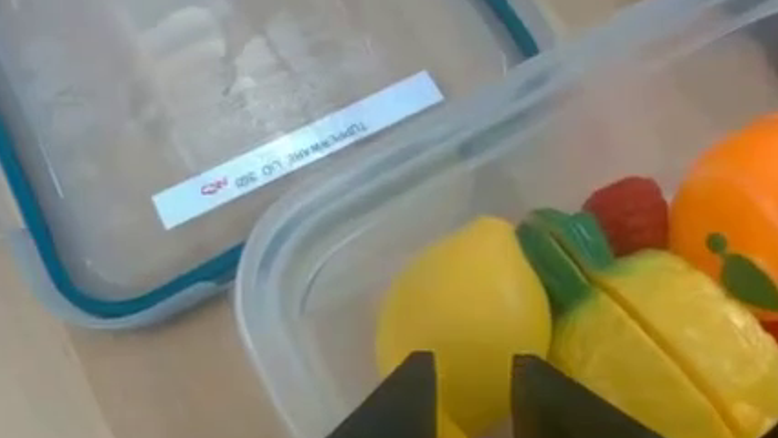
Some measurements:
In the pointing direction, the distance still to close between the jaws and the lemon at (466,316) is 3.0 centimeters.
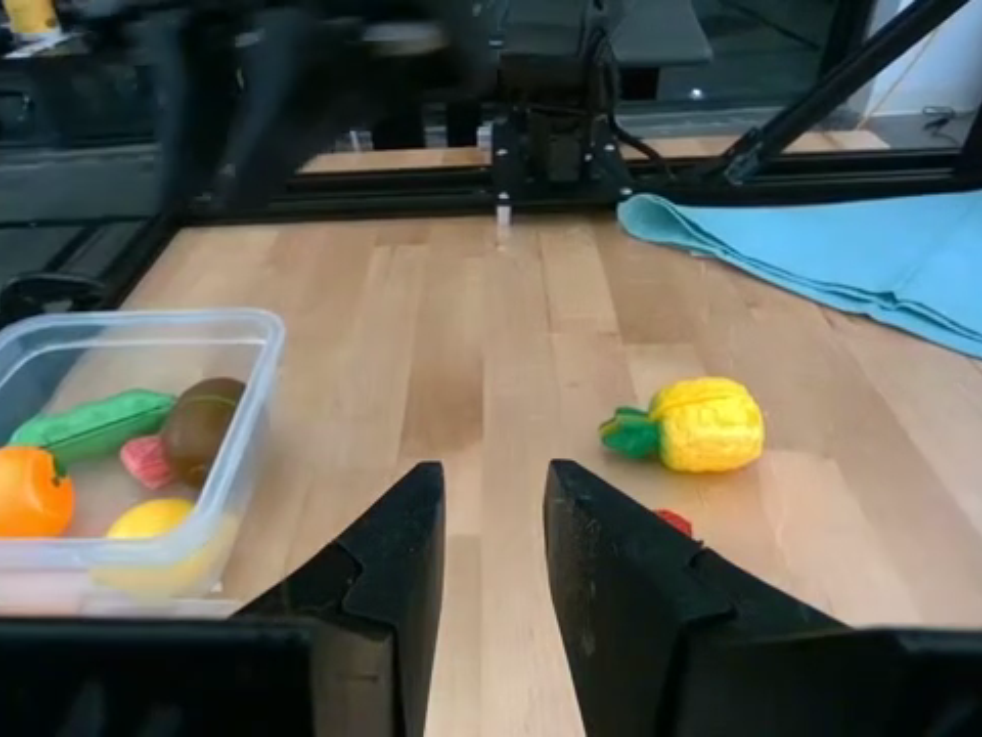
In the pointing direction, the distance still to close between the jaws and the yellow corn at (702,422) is 20.5 centimeters.
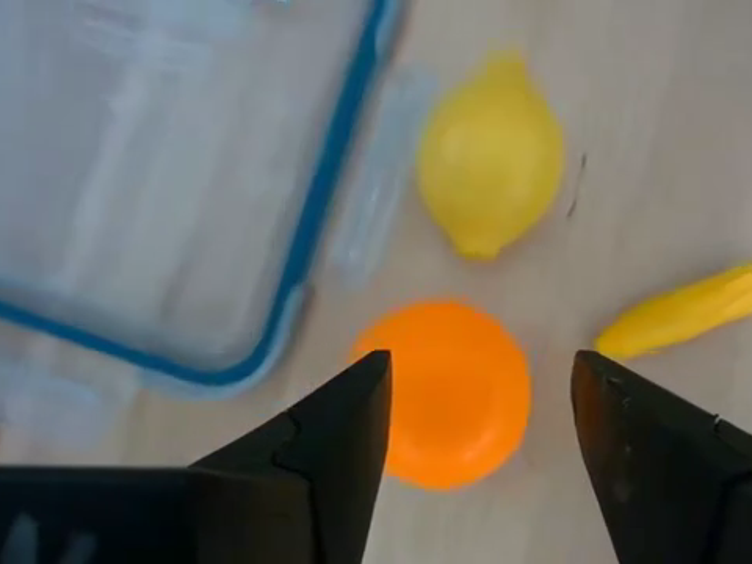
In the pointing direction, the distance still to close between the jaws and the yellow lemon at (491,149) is 3.9 centimeters.
